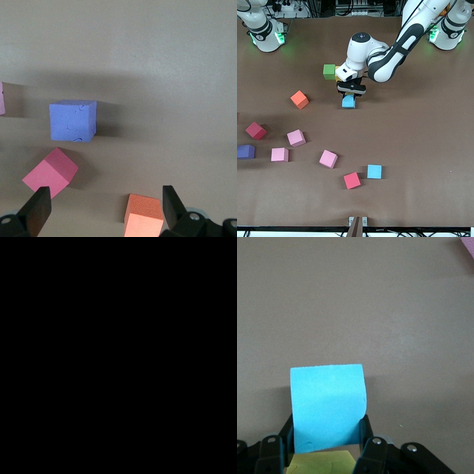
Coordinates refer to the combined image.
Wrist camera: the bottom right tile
Tell me the distance from the viewpoint to the yellow block at x=322, y=462.
A. 71.0 centimeters
B. 15.6 centimeters
C. 7.3 centimeters
D. 33.2 centimeters
B.
What's the depth to the surface at x=458, y=287?
A. 118.1 centimeters
B. 56.5 centimeters
C. 246.8 centimeters
D. 27.0 centimeters
D.
What margin of depth does the surface at x=330, y=313 have over the surface at x=327, y=400?
A. 8.7 centimeters
B. 4.7 centimeters
A.
Let me know the depth of the surface at x=317, y=441.
A. 2.8 centimeters
B. 1.3 centimeters
C. 6.1 centimeters
D. 13.0 centimeters
D.
